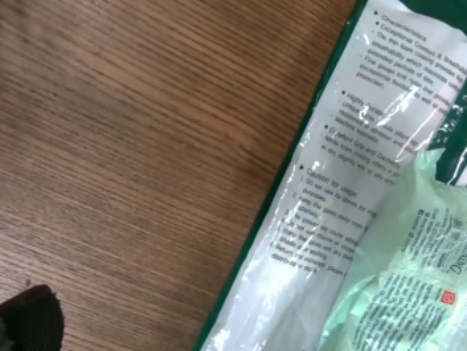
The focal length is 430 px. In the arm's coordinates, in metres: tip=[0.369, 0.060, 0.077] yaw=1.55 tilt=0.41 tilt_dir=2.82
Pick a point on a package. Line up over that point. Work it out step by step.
Package: pixel (447, 249)
Spot straight below the gripper: (257, 223)
Offset right in the picture ~ 0.064 m
Offset up in the picture ~ -0.002 m
Picture right, in the arm's axes = (cos(yaw), sin(yaw)) = (cos(1.55), sin(1.55)) = (0.021, 1.000)
Picture up, in the arm's axes = (-sin(yaw), cos(yaw)) = (-1.000, 0.021)
Move = offset right * picture right + offset up * picture up = 0.064 * (0.021, 1.000) + (-0.002) * (-1.000, 0.021) = (0.003, 0.064) m
Target = tip + move = (0.369, 0.060) + (0.003, 0.064) = (0.372, 0.124) m
Distance to move = sqrt(0.003**2 + 0.064**2) = 0.064 m
Lined up before the move (within 0.02 m)? 0.064 >= 0.02, so no
